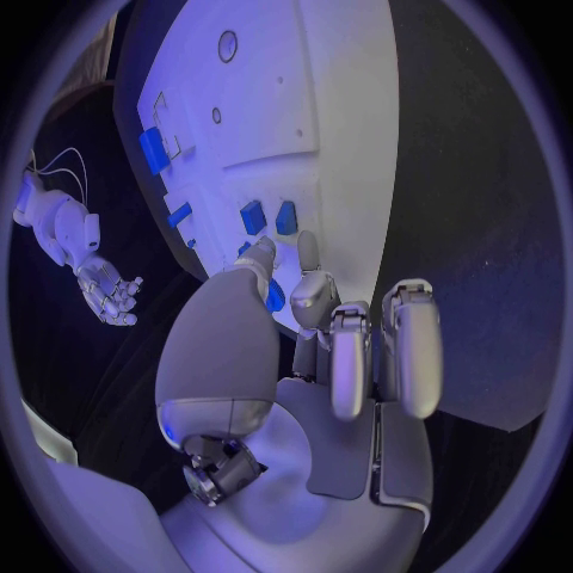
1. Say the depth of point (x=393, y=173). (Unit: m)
It's about 0.073 m away.
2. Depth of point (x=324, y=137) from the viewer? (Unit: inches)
Its depth is about 3.2 in.
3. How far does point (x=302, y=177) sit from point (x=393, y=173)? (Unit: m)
It's about 0.060 m.
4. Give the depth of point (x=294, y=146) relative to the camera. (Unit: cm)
I'd estimate 9.0 cm.
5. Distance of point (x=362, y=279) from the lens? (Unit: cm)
I'd estimate 13.1 cm.
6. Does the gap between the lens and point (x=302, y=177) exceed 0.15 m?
no
